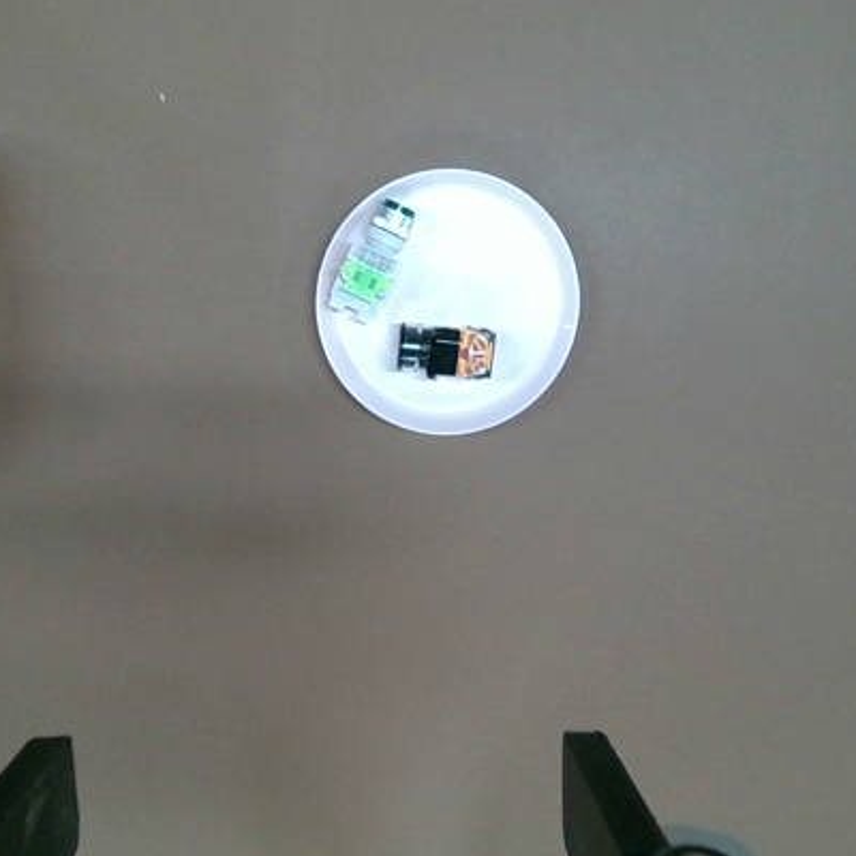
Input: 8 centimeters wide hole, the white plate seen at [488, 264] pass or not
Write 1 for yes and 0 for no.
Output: 0
